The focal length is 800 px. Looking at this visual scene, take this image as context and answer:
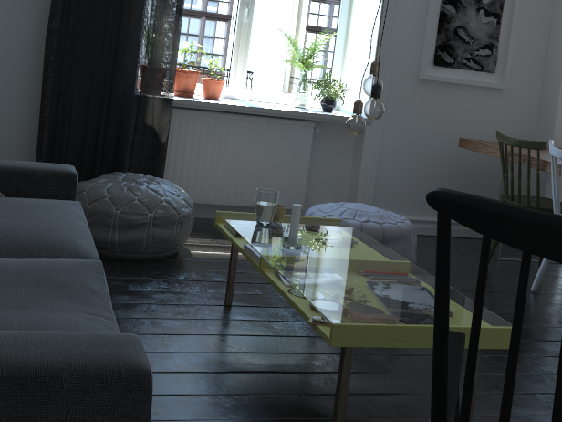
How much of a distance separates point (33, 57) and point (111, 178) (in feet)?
3.25

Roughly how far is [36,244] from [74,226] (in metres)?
0.32

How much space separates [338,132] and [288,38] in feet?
2.40

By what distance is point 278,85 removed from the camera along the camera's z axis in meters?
5.66

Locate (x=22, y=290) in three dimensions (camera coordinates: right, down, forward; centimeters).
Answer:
(-73, 22, 231)

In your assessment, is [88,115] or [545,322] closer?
[545,322]

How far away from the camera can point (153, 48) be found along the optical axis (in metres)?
4.73

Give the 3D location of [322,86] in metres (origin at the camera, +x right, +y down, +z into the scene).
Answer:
(0.28, -0.84, 5.42)

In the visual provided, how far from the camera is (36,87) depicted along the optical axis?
4.69m

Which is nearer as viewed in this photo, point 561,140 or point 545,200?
point 545,200

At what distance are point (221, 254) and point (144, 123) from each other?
3.16 ft

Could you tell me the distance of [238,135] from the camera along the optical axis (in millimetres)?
5169

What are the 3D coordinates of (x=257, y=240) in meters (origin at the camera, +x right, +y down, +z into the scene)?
(-0.25, 0.30, 8.71)

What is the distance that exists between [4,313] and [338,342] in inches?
35.7

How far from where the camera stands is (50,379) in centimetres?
158

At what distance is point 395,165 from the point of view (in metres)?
5.55

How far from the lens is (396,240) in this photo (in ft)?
13.3

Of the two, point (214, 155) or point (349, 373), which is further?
point (214, 155)

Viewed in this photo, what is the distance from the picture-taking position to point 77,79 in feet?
15.1

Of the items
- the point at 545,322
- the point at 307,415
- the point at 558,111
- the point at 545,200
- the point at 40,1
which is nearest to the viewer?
the point at 307,415

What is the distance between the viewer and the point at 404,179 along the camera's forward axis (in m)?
5.59

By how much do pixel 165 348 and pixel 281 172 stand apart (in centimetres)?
241

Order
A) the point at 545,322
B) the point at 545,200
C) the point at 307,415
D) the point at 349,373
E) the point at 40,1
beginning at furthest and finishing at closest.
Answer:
the point at 545,200
the point at 40,1
the point at 545,322
the point at 307,415
the point at 349,373
